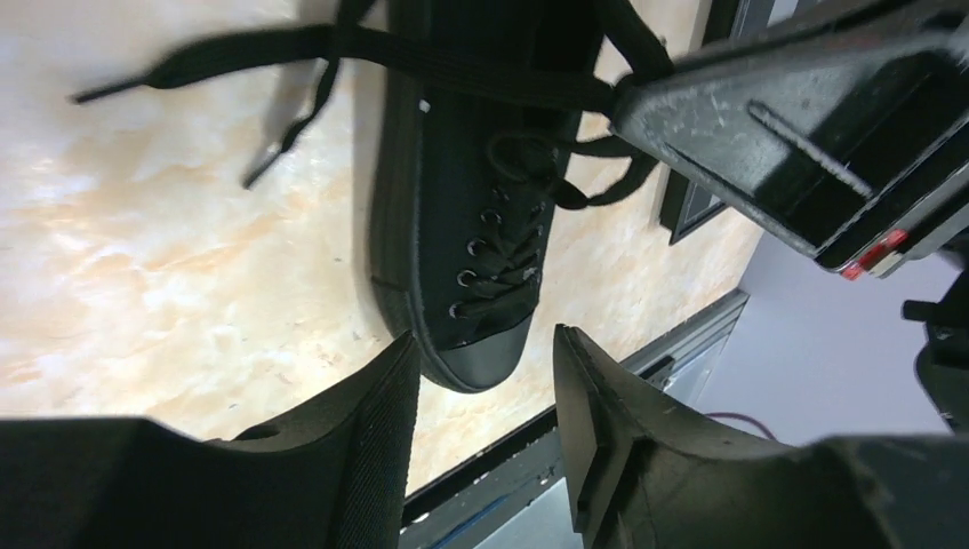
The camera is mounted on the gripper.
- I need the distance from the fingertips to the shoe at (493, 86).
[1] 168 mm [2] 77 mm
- [2]
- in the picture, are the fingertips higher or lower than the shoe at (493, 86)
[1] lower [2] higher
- [1]
